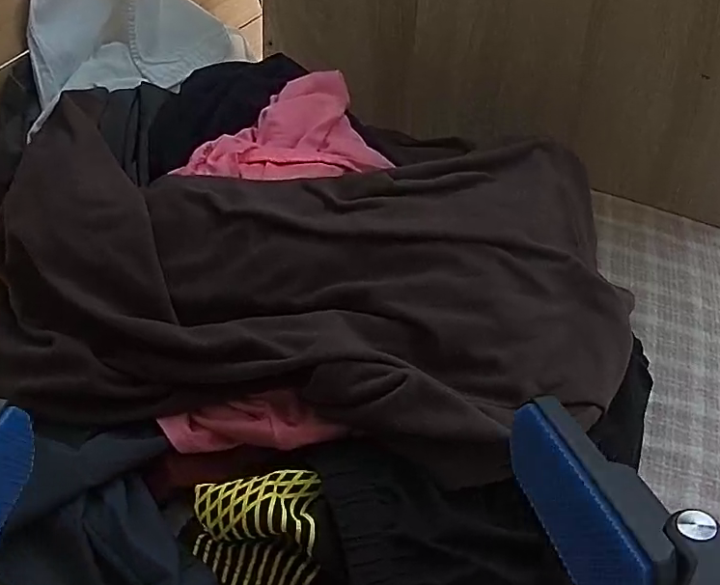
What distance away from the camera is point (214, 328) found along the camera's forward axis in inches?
12.67

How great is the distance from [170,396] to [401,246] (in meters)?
0.163

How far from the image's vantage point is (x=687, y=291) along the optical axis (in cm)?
46.6

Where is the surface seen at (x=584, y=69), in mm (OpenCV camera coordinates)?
(221, -204, 507)

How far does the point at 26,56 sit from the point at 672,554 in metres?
0.495

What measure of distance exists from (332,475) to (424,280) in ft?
0.394

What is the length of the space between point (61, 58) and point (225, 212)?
214 mm

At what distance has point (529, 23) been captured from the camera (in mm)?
498

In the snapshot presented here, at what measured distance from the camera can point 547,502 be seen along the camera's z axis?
0.320 ft

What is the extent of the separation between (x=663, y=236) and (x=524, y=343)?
0.963ft

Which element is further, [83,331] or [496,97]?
[496,97]

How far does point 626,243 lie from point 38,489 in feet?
1.665

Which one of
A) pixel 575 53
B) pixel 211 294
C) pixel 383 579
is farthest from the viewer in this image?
pixel 575 53

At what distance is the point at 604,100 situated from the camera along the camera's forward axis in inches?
20.44

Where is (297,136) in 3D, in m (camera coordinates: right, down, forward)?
(-0.045, -0.114, 0.419)

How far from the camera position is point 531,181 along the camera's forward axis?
1.331 ft

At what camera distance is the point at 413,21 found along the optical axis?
0.540 m

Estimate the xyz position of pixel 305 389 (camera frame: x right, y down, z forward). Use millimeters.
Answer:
(-28, 51, 305)

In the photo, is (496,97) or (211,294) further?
(496,97)

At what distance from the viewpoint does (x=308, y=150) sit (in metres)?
0.417

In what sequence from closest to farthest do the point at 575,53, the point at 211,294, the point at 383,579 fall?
the point at 383,579 → the point at 211,294 → the point at 575,53

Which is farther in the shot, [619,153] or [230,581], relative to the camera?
[619,153]

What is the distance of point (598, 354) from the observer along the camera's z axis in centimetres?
34.1
